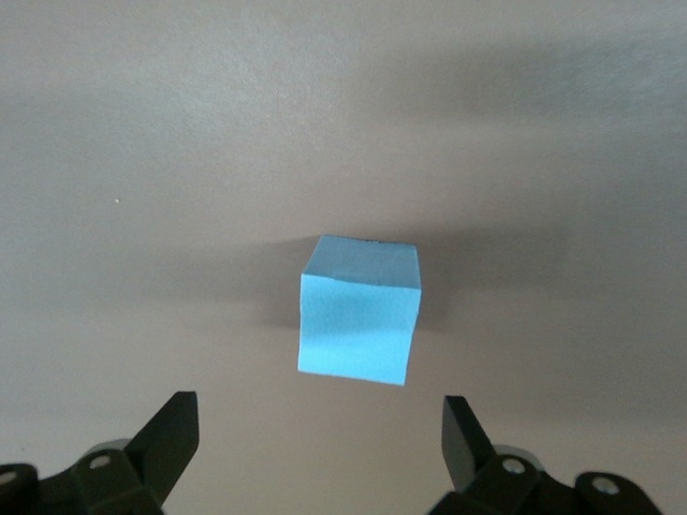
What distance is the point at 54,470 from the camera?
1.188 feet

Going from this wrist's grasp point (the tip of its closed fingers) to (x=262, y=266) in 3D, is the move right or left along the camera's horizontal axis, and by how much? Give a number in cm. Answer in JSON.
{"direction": "left", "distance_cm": 4.3}

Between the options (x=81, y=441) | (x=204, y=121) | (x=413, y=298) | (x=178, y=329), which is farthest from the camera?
(x=81, y=441)

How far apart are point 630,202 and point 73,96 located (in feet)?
1.046

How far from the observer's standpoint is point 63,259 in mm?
279

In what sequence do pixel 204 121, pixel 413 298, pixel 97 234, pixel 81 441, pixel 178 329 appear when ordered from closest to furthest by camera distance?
pixel 413 298 < pixel 204 121 < pixel 97 234 < pixel 178 329 < pixel 81 441

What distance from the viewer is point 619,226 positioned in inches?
9.10

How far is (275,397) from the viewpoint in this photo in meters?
0.303

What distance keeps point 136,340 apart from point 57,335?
6.3 cm

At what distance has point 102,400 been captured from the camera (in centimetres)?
32.4

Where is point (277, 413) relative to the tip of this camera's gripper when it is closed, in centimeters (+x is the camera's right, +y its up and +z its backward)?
(-4.1, -5.0, -14.4)

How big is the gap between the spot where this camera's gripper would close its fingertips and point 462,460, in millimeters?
59

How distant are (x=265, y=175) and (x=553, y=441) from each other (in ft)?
0.875

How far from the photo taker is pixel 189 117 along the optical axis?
0.234 meters

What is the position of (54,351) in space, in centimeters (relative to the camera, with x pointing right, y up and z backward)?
(-22.0, -6.7, -31.0)

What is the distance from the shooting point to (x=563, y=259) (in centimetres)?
24.2

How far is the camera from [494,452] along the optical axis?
4.57 inches

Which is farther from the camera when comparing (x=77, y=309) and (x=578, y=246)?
(x=77, y=309)

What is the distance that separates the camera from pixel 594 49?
0.201 metres

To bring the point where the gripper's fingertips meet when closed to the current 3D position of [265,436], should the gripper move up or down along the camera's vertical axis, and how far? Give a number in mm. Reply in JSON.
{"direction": "down", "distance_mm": 72}

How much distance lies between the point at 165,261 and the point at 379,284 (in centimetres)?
15.0

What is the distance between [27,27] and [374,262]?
0.747ft

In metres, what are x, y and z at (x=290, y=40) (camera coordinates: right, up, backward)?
(-0.029, 0.115, -0.214)

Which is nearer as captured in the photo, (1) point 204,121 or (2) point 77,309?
(1) point 204,121

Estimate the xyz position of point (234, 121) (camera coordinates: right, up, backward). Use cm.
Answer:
(-6.3, 7.9, -23.3)

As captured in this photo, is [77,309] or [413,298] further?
[77,309]

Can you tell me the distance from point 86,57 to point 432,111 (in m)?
0.192
